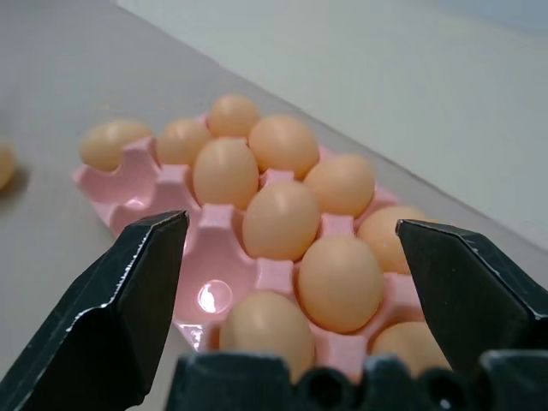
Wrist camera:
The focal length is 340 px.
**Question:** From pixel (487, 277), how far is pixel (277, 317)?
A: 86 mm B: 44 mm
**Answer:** A: 86 mm

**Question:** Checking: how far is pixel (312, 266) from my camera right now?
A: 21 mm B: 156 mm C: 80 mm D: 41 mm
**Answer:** B: 156 mm

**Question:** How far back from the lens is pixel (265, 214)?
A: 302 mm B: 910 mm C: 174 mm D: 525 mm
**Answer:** C: 174 mm

